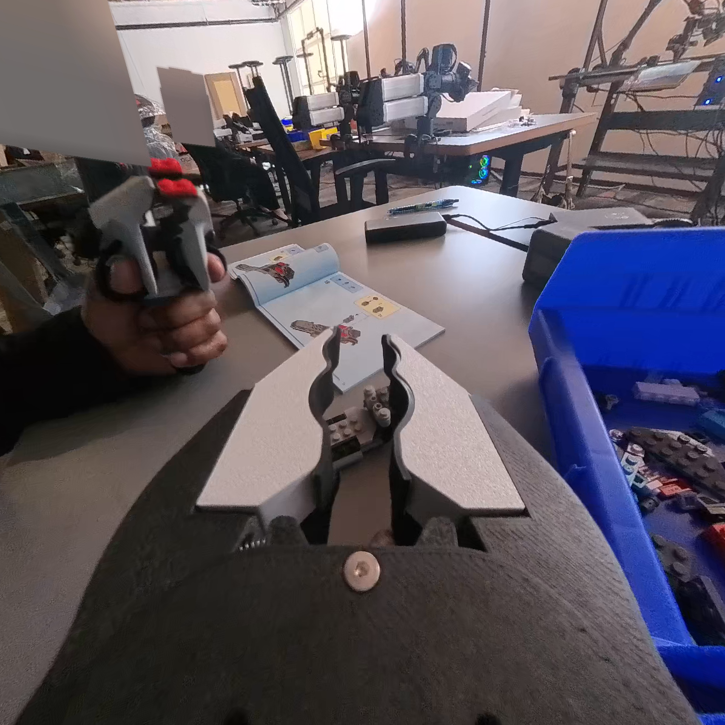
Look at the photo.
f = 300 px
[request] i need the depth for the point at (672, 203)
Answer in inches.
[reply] It's roughly 103.8 inches from the lens.
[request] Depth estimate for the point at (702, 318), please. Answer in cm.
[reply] Looks like 20.6 centimetres.
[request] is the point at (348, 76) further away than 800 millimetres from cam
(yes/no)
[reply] yes
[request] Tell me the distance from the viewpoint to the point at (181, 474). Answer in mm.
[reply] The point at (181, 474) sits about 69 millimetres away.
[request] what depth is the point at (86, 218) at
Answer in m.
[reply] Maybe 0.191 metres.
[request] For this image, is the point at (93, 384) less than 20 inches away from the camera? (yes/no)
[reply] yes
